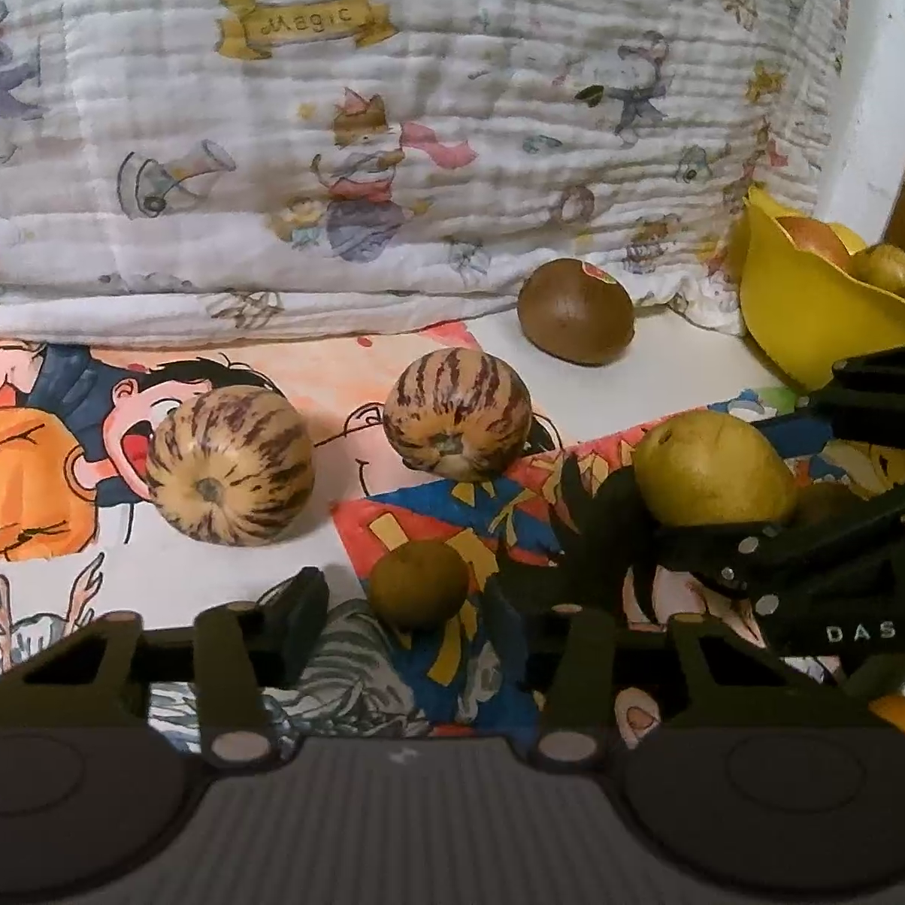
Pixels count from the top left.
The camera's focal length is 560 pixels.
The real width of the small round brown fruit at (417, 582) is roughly three centimetres.
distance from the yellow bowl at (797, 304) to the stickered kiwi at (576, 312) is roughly sixteen centimetres
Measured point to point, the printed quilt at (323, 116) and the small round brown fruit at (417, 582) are eighteen centimetres apart.
